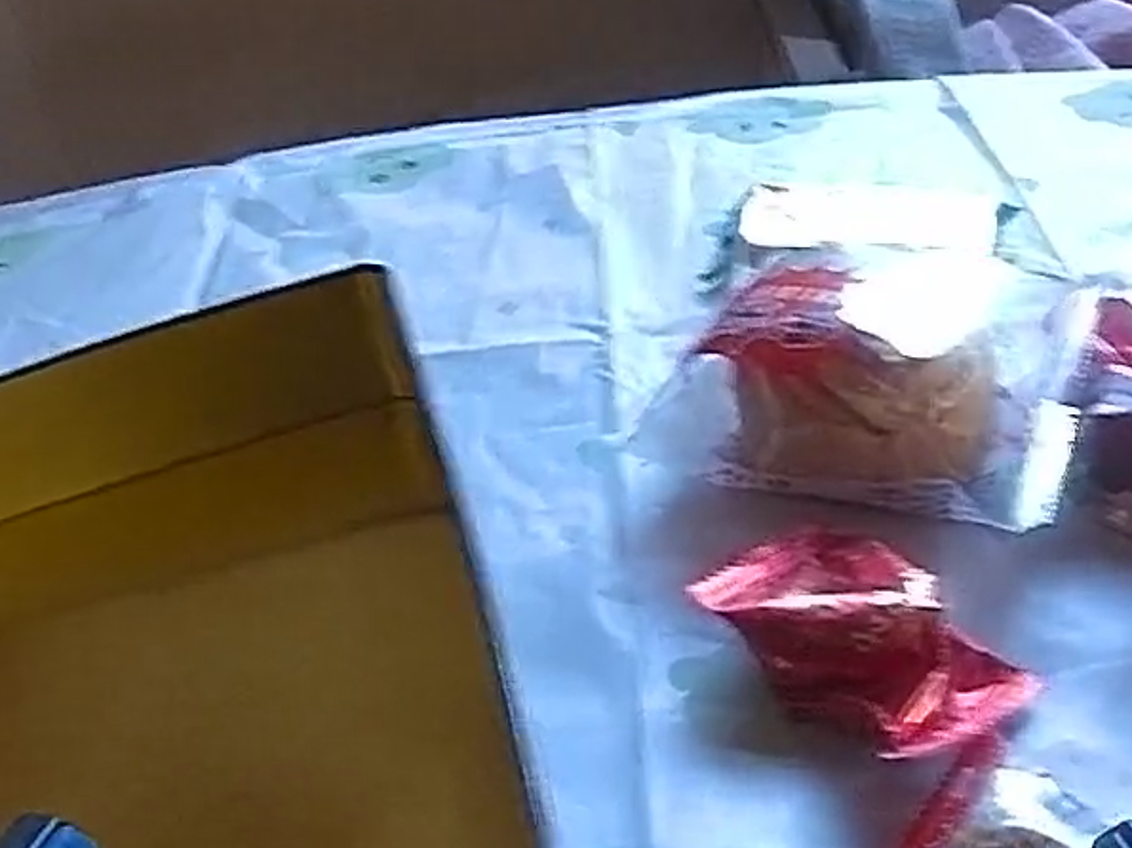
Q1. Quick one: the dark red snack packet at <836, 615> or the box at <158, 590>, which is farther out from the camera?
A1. The box

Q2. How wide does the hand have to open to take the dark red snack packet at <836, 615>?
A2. 4.6 centimetres

